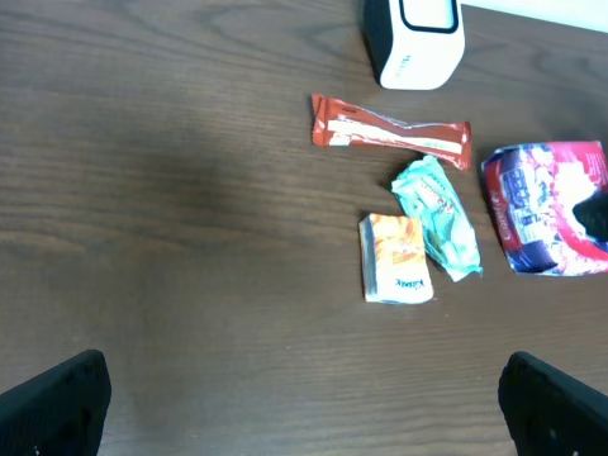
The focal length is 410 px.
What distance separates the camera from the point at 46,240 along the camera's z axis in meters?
0.298

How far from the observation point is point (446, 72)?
44.4cm

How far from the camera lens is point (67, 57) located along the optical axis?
358 millimetres

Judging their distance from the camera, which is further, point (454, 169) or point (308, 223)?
point (454, 169)

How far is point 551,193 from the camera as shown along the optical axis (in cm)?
38.2

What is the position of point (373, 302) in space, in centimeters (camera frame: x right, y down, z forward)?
(5.9, 6.4, 35.4)

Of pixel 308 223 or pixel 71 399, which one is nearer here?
pixel 71 399

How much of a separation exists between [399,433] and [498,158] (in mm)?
275

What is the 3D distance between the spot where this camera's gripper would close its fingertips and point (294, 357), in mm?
233

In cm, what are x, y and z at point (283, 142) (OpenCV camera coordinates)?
(-2.0, -8.1, 38.9)

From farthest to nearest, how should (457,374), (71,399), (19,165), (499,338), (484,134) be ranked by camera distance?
(484,134) > (499,338) > (457,374) > (19,165) > (71,399)

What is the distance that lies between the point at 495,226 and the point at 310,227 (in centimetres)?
20.2

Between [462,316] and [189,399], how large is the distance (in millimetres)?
245

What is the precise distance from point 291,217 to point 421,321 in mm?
146

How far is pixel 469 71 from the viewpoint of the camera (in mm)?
505

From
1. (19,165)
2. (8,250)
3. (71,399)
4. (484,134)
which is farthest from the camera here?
(484,134)

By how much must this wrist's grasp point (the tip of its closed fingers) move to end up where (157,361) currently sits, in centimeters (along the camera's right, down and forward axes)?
(-10.3, 6.1, 19.5)

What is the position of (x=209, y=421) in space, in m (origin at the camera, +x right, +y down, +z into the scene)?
(-0.066, 0.135, 0.285)

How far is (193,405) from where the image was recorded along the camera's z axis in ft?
0.938

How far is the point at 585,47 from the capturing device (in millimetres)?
602

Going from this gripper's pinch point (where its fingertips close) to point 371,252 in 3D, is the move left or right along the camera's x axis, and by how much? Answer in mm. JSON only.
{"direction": "right", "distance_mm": 57}

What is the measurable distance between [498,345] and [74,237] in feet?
1.211

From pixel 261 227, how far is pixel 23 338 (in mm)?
186

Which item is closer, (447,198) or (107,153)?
(107,153)

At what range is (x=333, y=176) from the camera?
39.1 centimetres

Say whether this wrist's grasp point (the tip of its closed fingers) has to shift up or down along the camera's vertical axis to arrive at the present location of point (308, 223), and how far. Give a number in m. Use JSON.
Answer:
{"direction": "up", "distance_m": 0.038}

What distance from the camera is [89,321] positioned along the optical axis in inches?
11.30
